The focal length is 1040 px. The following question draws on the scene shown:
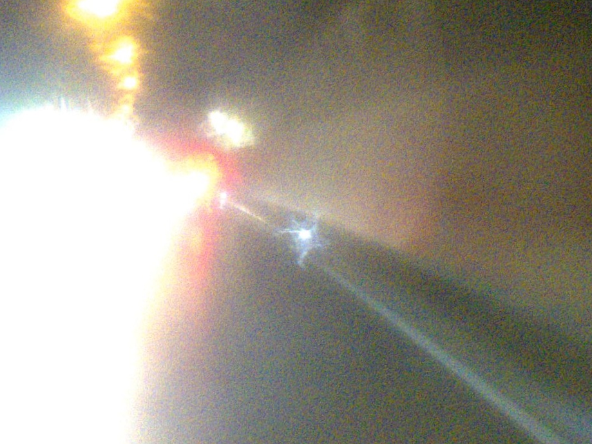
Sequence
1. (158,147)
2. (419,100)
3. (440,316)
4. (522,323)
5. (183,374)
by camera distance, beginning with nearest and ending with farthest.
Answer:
(183,374)
(522,323)
(440,316)
(419,100)
(158,147)

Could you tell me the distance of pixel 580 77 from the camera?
10.4 meters

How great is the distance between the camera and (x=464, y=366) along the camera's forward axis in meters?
8.53

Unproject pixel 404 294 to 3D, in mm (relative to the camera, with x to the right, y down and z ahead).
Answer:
(1192, 760, 11684)

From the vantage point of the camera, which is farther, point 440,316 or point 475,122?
point 475,122

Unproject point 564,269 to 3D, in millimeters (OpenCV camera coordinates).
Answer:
(2666, 448, 10618)

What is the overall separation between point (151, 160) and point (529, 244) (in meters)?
18.5

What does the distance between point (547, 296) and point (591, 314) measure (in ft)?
4.67

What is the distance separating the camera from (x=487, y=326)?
366 inches

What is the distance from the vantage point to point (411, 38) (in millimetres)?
16927

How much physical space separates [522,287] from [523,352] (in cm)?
341

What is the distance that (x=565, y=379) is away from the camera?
6.97 meters

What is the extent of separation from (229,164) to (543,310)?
18.8 metres

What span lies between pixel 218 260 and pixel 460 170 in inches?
582

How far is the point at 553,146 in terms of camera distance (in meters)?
10.8

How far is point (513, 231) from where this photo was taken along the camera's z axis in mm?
12085

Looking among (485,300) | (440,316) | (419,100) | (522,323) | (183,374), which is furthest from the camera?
(419,100)

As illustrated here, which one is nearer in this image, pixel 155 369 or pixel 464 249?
pixel 155 369

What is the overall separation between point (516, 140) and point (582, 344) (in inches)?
141

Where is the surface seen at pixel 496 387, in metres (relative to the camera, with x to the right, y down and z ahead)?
(1.43, 1.12, 7.63)

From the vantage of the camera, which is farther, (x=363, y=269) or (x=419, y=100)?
(x=419, y=100)

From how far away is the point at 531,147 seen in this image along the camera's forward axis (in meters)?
11.9

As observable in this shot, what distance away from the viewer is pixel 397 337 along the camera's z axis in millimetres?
10217
